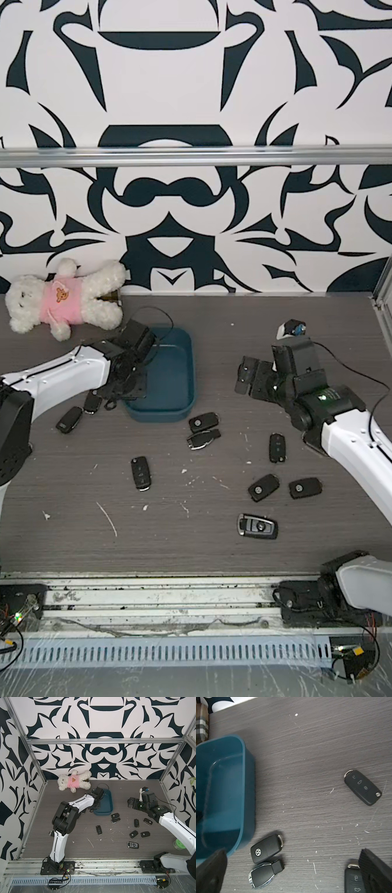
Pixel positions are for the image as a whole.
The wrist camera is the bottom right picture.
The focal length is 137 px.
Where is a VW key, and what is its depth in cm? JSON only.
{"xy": [266, 848], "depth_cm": 27.1}
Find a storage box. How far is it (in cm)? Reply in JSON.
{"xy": [226, 789], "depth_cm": 35.7}
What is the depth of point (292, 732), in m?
0.361
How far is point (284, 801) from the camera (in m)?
0.307
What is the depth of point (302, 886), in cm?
24.8
